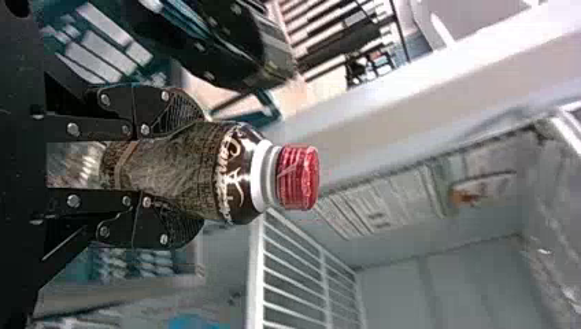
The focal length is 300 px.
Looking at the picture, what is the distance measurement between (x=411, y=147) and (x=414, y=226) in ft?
0.609

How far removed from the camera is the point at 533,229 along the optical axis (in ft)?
1.281

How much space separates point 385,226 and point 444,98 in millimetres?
230

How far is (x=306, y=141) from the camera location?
0.285 meters

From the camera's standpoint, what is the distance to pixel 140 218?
5.39 inches

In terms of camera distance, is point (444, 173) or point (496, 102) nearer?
point (496, 102)

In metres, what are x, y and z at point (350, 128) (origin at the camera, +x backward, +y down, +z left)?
(-0.271, -0.032, -0.050)

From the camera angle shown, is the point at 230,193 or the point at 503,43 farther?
the point at 503,43

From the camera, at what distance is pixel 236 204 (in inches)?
5.19

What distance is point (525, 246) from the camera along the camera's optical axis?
457 mm

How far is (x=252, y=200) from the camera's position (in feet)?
0.440

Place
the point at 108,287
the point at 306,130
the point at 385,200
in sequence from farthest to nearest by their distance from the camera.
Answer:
the point at 385,200, the point at 306,130, the point at 108,287

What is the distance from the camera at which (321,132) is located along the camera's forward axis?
0.905 feet

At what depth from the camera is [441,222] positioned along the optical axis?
0.422m

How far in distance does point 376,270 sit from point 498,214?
0.235m

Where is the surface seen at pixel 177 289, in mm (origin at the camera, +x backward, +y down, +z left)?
(-261, 112, 104)

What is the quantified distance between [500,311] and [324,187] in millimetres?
361

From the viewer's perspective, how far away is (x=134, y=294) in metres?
0.229

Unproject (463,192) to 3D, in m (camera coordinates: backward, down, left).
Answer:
(-0.356, 0.035, -0.203)

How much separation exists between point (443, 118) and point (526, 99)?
67mm

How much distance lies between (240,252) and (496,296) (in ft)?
1.331

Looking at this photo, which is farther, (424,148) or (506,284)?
(506,284)

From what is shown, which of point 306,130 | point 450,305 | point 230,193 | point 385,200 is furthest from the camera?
point 450,305
